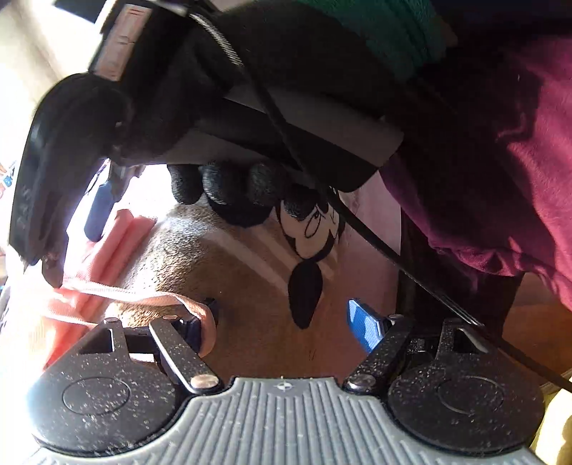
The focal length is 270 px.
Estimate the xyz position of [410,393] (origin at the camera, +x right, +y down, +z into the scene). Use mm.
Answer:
(31, 38, 51)

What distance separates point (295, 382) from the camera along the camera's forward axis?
0.06 meters

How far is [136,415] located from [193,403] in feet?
0.05

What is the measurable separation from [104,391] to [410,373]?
0.08 m

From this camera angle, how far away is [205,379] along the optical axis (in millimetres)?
62

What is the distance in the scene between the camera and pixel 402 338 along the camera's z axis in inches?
3.25

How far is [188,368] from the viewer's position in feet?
0.22

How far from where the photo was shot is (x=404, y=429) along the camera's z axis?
4.2 cm

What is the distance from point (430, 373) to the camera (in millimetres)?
58

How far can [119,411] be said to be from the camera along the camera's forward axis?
0.142 feet

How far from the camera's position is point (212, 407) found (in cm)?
5.1

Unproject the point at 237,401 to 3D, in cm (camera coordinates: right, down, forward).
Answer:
(-1.1, 3.8, 5.4)

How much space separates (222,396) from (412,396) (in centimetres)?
4.6

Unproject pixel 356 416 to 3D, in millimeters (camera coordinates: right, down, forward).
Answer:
(16, 39, 48)

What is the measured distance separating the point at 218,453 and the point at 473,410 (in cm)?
5.7

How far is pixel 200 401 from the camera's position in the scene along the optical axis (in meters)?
0.05

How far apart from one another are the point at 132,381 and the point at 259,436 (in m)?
0.04
